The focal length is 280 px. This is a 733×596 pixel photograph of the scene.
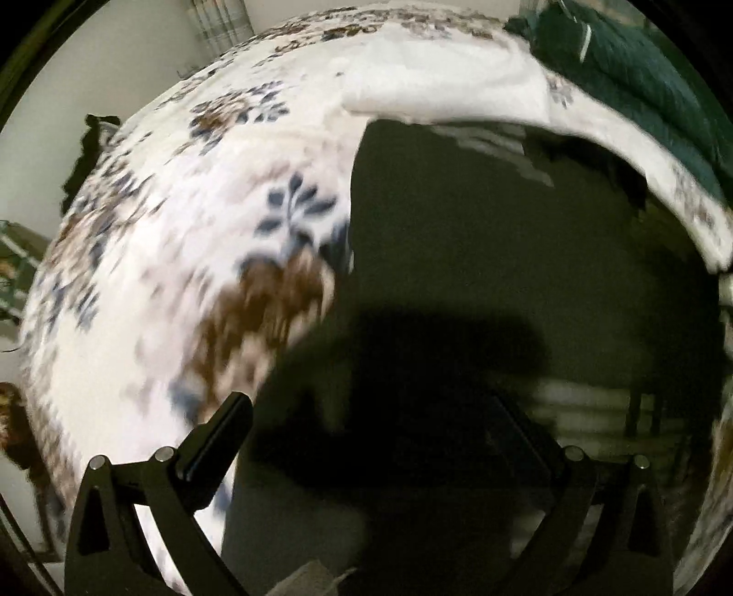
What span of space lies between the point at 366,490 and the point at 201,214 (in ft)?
0.889

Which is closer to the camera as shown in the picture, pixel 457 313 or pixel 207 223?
pixel 457 313

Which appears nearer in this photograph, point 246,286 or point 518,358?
point 518,358

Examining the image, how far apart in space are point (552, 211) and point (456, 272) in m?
0.117

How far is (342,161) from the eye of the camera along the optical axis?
23.6 centimetres

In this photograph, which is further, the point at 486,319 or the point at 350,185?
the point at 350,185

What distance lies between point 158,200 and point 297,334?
264 mm

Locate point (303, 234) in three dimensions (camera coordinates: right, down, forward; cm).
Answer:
(-5.2, -6.0, 20.9)

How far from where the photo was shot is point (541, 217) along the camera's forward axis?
0.635 feet

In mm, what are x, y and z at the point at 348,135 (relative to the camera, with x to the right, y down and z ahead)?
(-23, -184, 251)

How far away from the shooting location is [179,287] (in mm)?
201

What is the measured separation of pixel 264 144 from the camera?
0.258 m

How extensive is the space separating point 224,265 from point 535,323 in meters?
0.237

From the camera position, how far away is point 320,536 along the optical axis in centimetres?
12.7

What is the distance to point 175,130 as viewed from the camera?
321 millimetres

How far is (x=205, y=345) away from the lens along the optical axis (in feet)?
0.593

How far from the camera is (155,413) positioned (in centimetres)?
16.3
